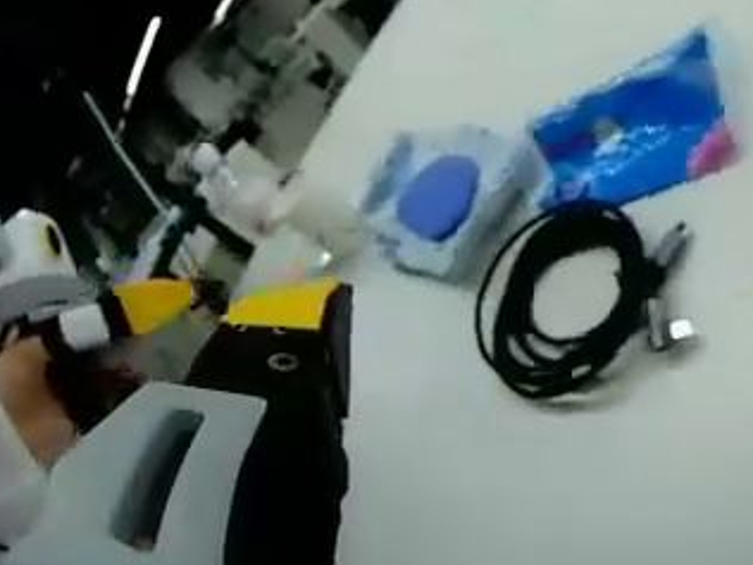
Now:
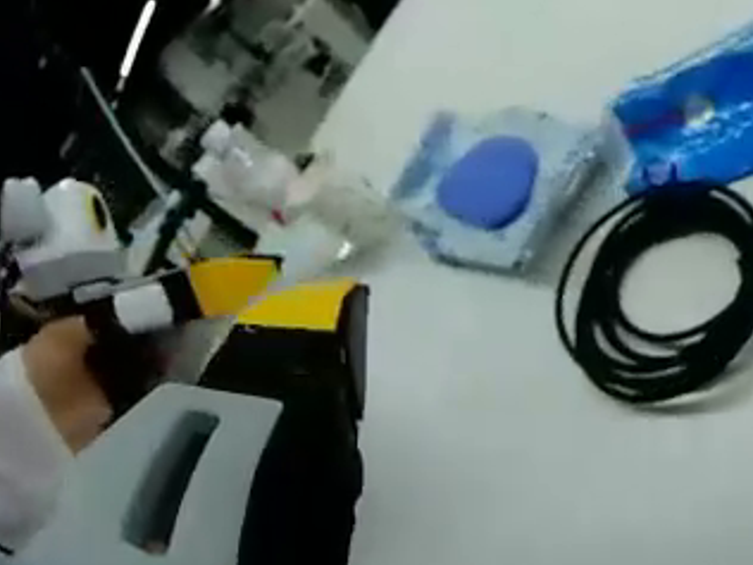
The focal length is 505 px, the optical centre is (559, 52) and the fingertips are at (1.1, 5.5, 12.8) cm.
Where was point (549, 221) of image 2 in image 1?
[481, 234]
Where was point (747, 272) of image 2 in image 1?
[624, 287]
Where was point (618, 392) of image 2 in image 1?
[525, 390]
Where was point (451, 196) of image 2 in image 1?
[408, 210]
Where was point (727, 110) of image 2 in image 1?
[634, 132]
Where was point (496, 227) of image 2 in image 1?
[441, 239]
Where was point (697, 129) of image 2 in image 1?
[606, 151]
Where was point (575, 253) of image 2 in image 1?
[494, 265]
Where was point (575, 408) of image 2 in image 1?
[489, 407]
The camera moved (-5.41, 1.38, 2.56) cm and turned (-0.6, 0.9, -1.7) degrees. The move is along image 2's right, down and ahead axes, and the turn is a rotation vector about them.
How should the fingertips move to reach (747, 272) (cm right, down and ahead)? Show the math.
In image 1: (624, 287)
Lens distortion: too large to triangulate
Estimated depth: about 18.1 cm
Right of the camera: about 7.6 cm
Down from the camera: about 8.9 cm
From the fingertips = (right, down, depth) - fingertips = (7.6, 8.9, 18.1) - (1.1, 5.5, 12.8) = (6.5, 3.4, 5.3) cm
Between the fingers? no
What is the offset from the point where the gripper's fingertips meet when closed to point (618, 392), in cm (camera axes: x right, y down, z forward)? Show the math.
In image 1: (525, 390)
Lens distortion: too large to triangulate
Estimated depth: about 18.1 cm
Right of the camera: about 2.5 cm
Down from the camera: about 14.6 cm
From the fingertips = (right, down, depth) - fingertips = (2.5, 14.6, 18.1) - (1.1, 5.5, 12.8) = (1.4, 9.1, 5.3) cm
Between the fingers? no
